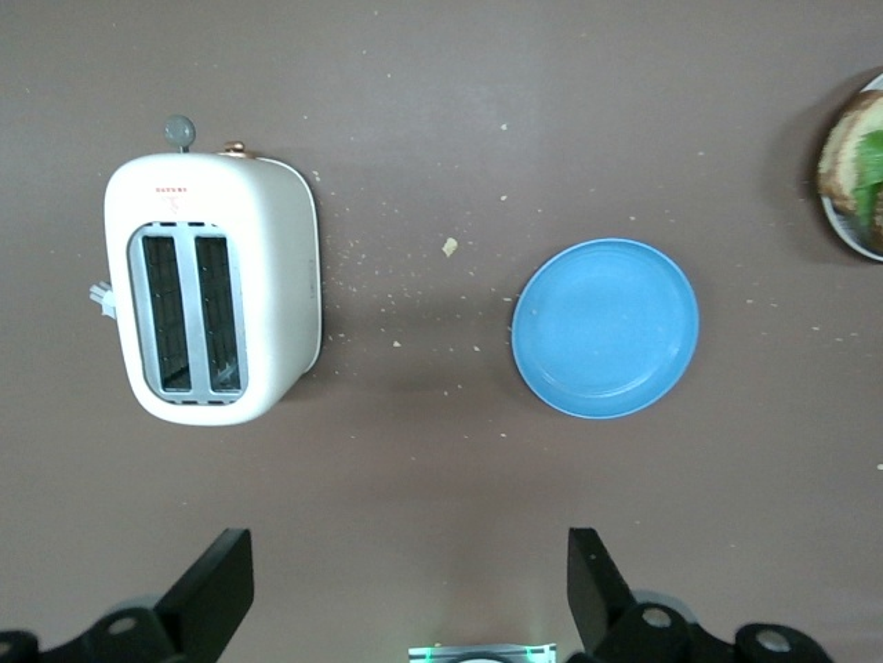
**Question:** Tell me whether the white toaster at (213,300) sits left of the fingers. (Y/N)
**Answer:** Y

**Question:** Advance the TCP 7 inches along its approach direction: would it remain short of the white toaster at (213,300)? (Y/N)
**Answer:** Y

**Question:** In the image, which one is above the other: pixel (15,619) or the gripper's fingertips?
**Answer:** the gripper's fingertips

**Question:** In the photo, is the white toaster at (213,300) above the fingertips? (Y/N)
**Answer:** Y

